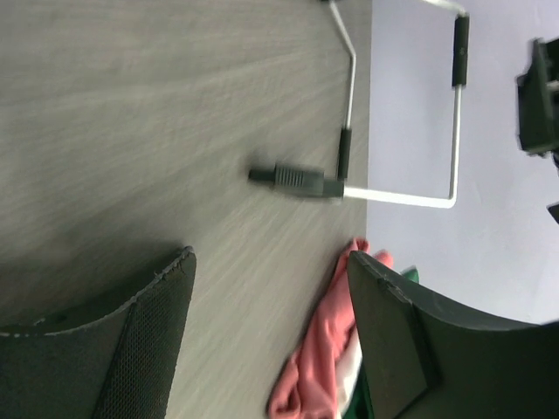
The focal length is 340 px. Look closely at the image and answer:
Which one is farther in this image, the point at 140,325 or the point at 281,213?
the point at 281,213

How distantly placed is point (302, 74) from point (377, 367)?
196mm

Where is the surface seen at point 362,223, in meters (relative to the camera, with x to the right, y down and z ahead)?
(0.117, 0.016, 0.491)

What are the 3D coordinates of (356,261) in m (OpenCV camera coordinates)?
(0.029, 0.019, 0.131)

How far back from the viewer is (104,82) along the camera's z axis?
0.103 metres

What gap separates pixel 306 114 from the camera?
252 millimetres

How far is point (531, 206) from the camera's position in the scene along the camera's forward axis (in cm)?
51.3

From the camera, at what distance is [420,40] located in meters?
0.482

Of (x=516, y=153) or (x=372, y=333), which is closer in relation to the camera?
(x=372, y=333)

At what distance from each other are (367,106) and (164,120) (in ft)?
1.178

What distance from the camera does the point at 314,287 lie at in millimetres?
324

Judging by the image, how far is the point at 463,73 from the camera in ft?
0.833

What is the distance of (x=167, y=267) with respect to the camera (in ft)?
0.387

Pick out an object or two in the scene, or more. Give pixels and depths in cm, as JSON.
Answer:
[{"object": "pink-red shirt", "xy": [318, 349], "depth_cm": 29.4}]

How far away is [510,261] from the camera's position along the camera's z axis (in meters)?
0.561

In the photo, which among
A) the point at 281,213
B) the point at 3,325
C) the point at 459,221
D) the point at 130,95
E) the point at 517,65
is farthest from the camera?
the point at 459,221

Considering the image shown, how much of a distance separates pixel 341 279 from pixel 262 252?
165mm

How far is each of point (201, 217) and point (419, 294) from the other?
3.86 inches
